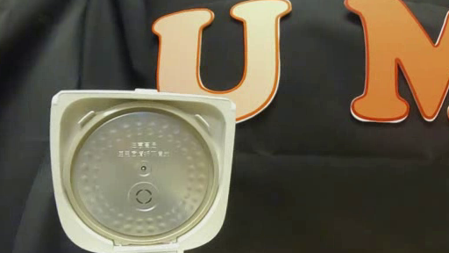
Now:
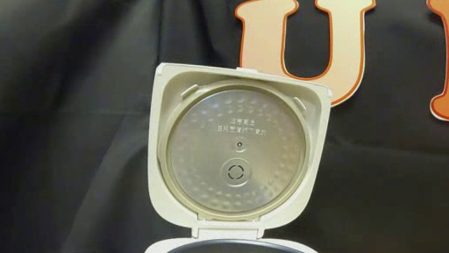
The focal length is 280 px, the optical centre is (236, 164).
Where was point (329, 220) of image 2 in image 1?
[258, 233]
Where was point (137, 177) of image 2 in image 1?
hidden
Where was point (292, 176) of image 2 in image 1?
[203, 195]
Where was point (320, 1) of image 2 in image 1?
[235, 10]
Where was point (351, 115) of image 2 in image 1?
[268, 125]
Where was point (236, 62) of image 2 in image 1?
[152, 80]
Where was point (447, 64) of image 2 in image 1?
[367, 64]
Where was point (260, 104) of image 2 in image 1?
[159, 126]
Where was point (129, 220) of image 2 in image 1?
[62, 247]
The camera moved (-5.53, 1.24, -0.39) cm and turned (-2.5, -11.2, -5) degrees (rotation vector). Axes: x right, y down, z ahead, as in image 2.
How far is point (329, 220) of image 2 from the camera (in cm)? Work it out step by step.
Match in image 1: (258, 233)
Lens distortion: too large to triangulate
Depth ≈ 61.5 cm
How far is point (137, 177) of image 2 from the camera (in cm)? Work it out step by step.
Match in image 1: hidden, so can't triangulate
Depth ≈ 72.5 cm
